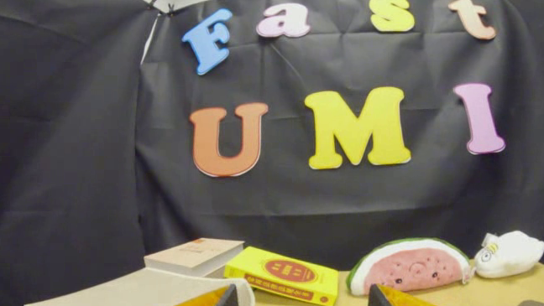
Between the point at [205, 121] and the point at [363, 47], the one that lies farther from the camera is the point at [205, 121].
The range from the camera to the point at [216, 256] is 63.1cm.
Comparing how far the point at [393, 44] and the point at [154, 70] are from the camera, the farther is the point at [154, 70].
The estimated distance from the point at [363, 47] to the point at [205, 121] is 71.8cm.
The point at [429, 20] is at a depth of 87.1cm.
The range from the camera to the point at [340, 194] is 88.6cm.
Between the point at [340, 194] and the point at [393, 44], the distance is 70.0cm.
